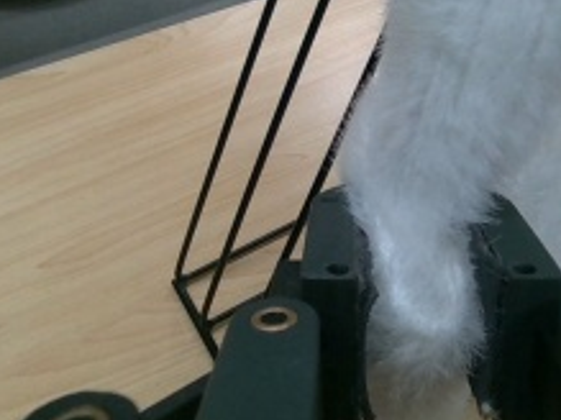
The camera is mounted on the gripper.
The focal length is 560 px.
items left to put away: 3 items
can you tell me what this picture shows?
a dark gripper is holding something white and fluffy above a light wood-look surface, with a black wire frame beside it.
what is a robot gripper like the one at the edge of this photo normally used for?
it's normally used for grabbing and holding things.
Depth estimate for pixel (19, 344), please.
275mm.
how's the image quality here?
a bit soft and low-res
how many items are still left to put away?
there are 3 items left to put away.
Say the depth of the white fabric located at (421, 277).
85mm.
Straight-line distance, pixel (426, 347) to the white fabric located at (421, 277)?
10mm.
